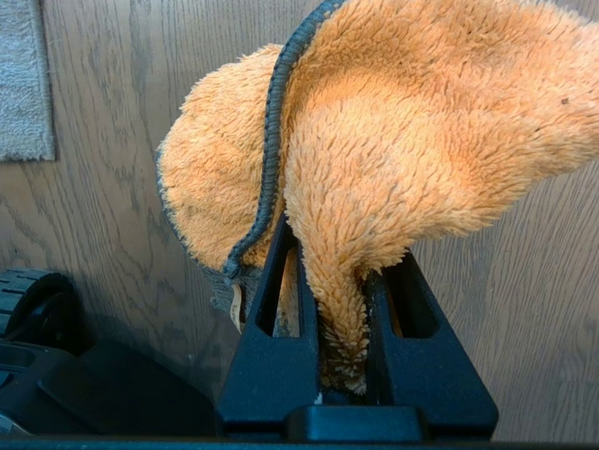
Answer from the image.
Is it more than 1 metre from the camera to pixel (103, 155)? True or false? false
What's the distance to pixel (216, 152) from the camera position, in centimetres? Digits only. 12.6
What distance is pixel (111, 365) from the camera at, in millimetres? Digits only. 445
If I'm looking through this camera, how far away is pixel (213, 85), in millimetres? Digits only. 131
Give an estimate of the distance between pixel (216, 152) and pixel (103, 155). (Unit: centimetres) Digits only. 40.6
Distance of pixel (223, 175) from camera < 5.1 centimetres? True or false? false
